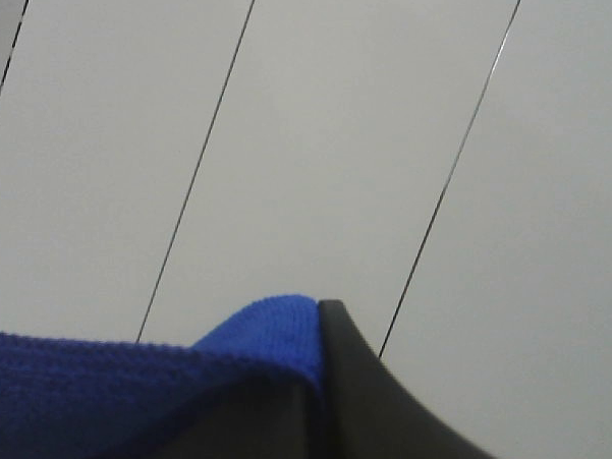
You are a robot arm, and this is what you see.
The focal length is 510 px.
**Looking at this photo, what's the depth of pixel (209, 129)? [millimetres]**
Estimated at 705 mm.

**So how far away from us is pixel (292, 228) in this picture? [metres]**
Estimated at 0.697 m.

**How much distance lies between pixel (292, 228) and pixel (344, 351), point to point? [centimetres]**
About 60.5 cm, straight-line.

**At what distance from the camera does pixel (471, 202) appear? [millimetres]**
659 mm, roughly.

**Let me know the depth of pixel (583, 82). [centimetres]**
It's about 62.5 cm away.

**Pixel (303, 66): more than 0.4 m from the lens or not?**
yes

